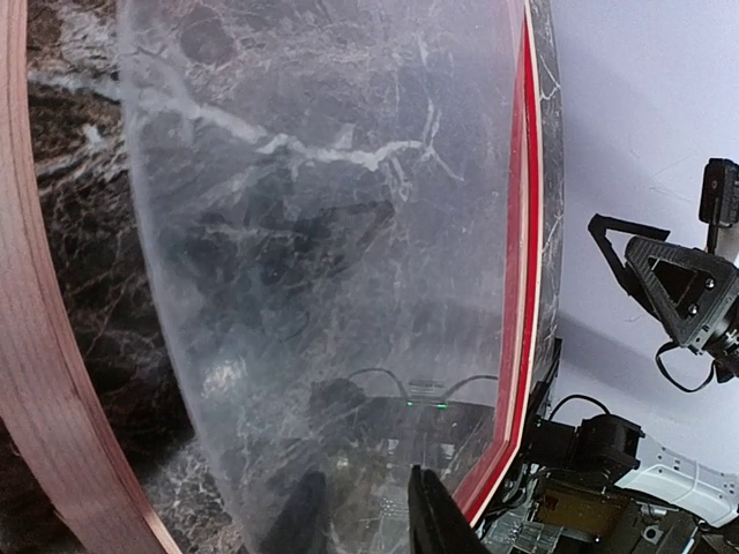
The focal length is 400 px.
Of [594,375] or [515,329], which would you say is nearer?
[515,329]

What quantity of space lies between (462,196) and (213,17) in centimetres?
16.1

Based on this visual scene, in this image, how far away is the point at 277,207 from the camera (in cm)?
11.3

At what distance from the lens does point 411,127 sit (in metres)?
0.16

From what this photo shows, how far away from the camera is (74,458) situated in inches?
2.59

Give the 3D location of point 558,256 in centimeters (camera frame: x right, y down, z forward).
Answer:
(26.4, -2.9, 48.2)

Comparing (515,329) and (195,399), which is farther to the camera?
(515,329)

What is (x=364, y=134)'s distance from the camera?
0.454 feet

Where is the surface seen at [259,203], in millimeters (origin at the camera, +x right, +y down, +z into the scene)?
(-28, -21, 107)

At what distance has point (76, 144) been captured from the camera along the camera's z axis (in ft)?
0.21

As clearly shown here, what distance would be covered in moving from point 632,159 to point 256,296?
0.57 metres

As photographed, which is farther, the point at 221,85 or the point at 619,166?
the point at 619,166

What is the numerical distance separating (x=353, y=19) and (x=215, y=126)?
0.243ft

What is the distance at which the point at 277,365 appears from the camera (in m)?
0.12

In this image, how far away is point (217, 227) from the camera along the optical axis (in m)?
0.10

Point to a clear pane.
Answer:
(325, 231)

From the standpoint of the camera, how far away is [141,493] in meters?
0.08

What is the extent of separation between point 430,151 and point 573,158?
17.36 inches
